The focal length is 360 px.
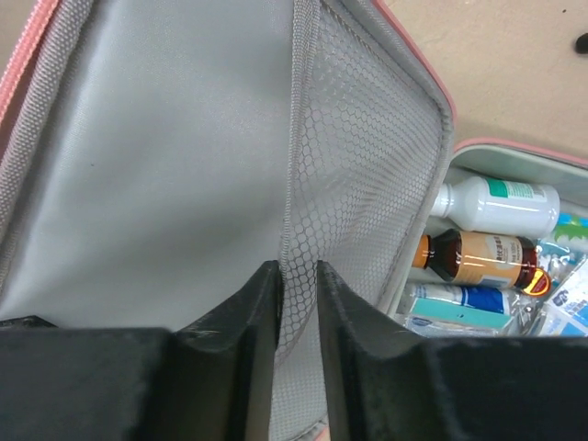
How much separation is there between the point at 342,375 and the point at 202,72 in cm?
9.1

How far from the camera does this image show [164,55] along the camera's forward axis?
0.319ft

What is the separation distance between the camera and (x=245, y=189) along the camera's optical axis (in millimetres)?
138

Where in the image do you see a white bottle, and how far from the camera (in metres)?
(496, 204), 0.283 metres

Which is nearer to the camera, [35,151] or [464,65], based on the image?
[35,151]

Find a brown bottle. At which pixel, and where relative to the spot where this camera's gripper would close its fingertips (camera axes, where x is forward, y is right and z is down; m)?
(478, 259), offset (0.135, 0.141, 0.009)

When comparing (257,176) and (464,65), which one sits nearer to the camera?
(257,176)

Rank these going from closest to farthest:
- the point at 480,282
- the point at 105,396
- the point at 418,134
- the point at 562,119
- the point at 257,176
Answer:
the point at 105,396 < the point at 257,176 < the point at 418,134 < the point at 480,282 < the point at 562,119

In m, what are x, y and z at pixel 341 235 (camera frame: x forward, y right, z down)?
(0.180, 0.020, 0.005)

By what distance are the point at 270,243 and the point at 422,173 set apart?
4.41 inches

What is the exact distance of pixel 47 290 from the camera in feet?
0.37

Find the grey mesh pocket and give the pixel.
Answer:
(357, 147)

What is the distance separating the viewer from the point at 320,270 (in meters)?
0.13

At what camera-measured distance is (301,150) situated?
0.479 ft

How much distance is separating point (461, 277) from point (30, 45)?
296 millimetres

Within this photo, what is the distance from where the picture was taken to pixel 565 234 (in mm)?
310

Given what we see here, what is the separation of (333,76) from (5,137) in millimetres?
110

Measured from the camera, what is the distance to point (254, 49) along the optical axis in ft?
0.39

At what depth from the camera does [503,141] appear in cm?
25.7

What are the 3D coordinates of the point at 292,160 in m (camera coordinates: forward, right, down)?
(0.145, -0.003, -0.026)
